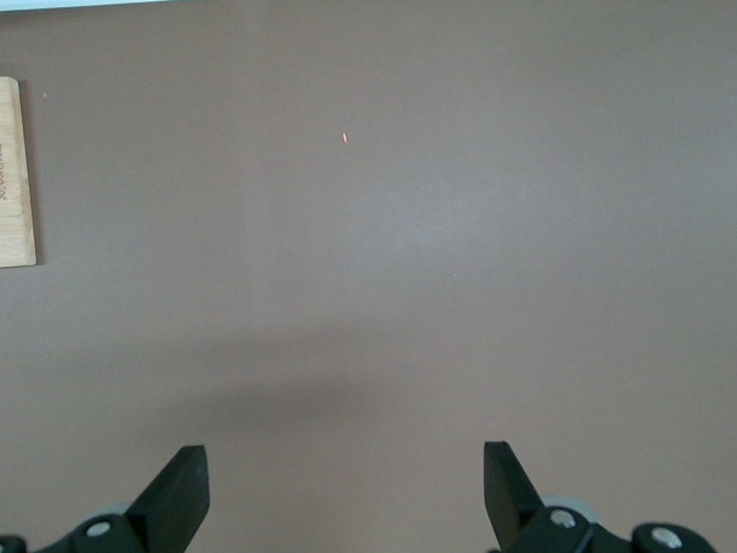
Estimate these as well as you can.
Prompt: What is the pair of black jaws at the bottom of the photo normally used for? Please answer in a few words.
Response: Grasping and holding objects.

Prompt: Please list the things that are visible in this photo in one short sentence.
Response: The photo shows a plain greyish-brown surface, part of a pale wooden object with dark markings, a tiny orange speck, a pale blue strip at the top edge, and two black gripper fingers.

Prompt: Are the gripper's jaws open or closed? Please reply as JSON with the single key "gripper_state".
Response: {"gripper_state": "open"}

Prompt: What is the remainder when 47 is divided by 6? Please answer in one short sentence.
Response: The remainder is 5.

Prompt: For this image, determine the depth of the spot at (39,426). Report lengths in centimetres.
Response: It's about 61.9 cm away.

